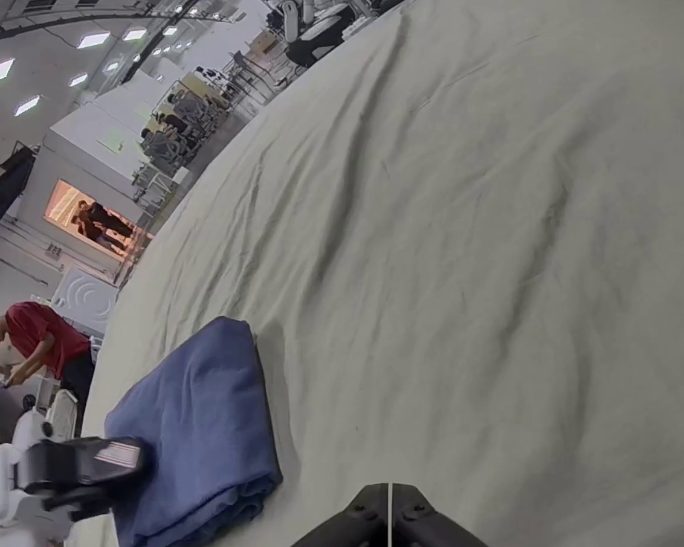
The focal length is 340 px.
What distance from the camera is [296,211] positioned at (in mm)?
362

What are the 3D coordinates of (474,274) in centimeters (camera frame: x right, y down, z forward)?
(6.9, -0.1, 17.2)

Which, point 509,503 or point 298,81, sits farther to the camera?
point 298,81

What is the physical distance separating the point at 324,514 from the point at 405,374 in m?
0.088

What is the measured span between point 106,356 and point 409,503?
3.834 ft

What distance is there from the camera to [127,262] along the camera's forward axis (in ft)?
20.411

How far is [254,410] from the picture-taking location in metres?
0.213

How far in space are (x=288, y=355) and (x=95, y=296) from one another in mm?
3178

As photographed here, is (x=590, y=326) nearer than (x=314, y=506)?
Yes

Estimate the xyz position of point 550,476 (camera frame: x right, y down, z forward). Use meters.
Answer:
(0.076, 0.072, 0.094)

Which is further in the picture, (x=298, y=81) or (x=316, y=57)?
(x=316, y=57)

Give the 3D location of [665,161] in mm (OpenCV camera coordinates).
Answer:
(169, -74, 126)

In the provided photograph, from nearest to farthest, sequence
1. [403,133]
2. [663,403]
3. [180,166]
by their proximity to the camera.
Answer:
[663,403] < [403,133] < [180,166]

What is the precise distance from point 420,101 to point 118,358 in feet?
2.746

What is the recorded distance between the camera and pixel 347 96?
0.480 metres

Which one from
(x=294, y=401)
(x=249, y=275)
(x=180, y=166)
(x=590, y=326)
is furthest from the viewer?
(x=180, y=166)

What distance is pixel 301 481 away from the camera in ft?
0.566

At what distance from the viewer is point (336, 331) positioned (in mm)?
220

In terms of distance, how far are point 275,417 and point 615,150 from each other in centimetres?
27.5

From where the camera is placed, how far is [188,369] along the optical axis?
0.244 metres

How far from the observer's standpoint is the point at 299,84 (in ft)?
2.781

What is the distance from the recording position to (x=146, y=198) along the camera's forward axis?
19.967ft

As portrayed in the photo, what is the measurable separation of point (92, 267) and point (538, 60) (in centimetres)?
879.9
